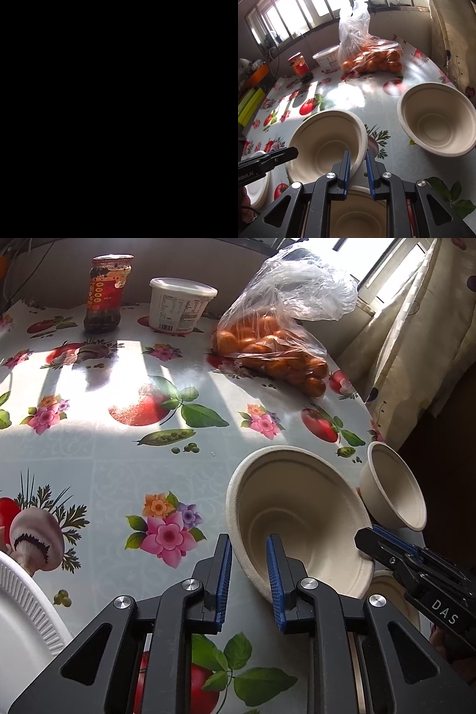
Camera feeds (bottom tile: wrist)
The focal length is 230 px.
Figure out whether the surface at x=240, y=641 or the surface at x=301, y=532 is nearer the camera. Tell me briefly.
That's the surface at x=240, y=641.

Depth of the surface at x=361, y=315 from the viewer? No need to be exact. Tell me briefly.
Around 48 cm.

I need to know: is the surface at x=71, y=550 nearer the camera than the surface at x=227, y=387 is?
Yep

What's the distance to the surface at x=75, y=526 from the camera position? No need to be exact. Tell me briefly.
Approximately 13 cm.

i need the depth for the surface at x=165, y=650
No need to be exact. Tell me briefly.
Close to 5 cm.

